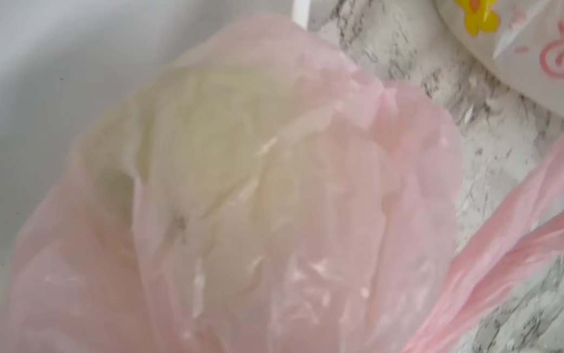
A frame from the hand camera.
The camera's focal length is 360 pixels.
Would you say the pale pear at column 227, row 149 lies more than 5 inches from where the camera is? Write 1 for yes and 0 for no.
0

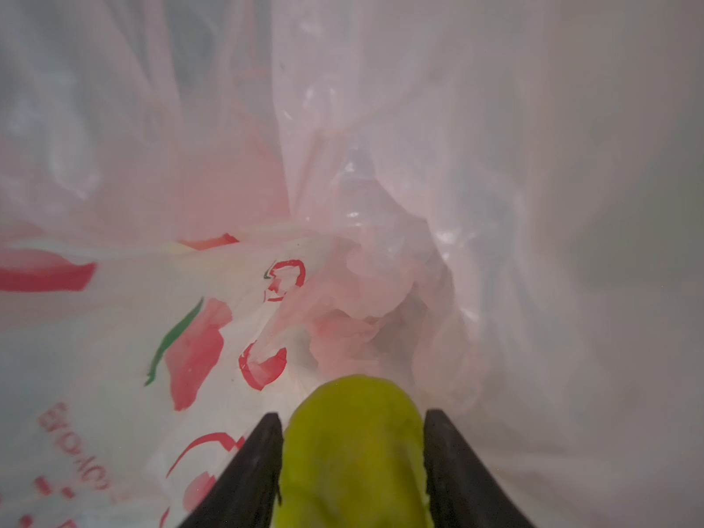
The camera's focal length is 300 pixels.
Would you say the point at column 420, row 478 lies more than 7 inches from where the camera is? Write 1 for yes and 0 for no.
0

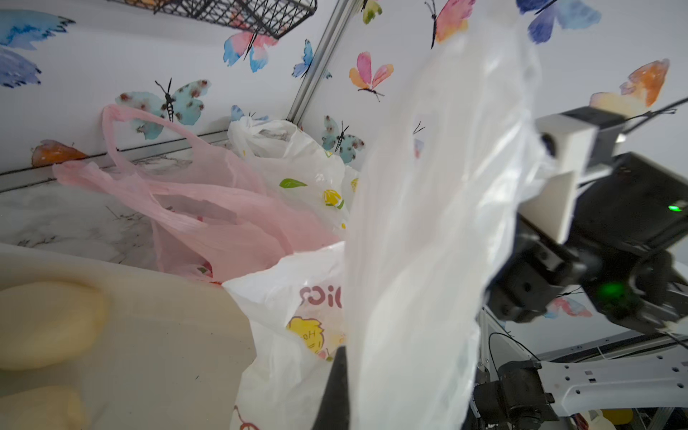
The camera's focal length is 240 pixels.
Would you say the point at column 252, row 205 lies more than 7 inches from where the camera is? Write 1 for yes and 0 for no.
1

